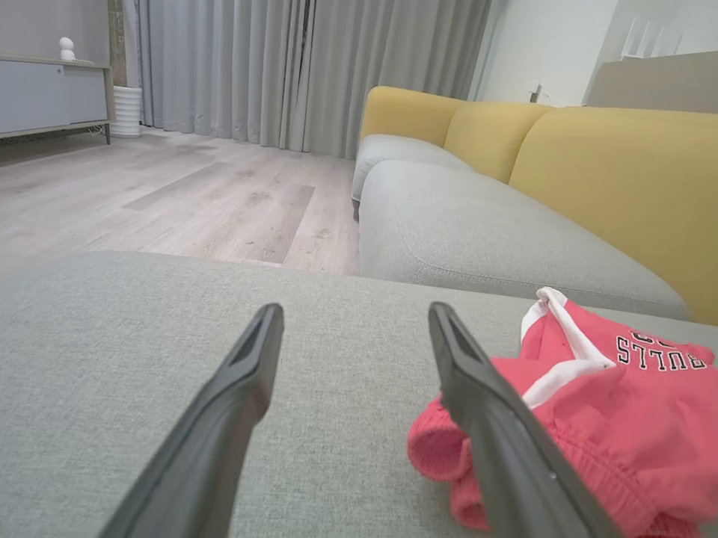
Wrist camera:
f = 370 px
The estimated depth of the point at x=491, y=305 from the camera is 0.404 m.
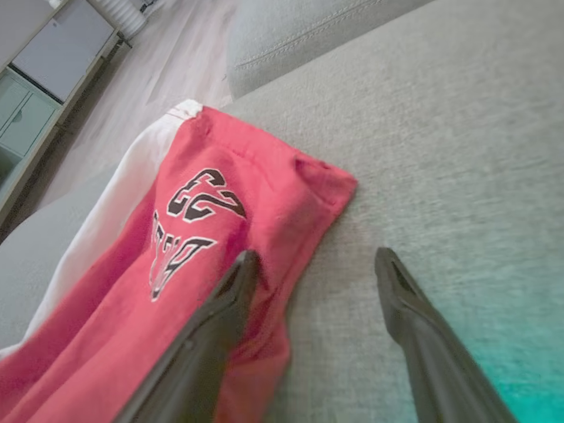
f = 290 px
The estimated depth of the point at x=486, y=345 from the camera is 0.068 m.
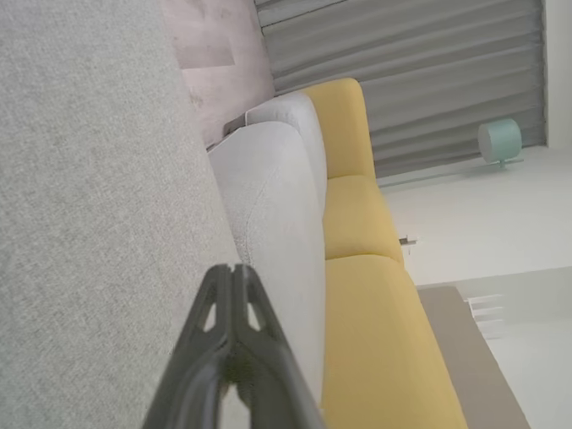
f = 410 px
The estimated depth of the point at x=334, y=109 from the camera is 2.813 m.
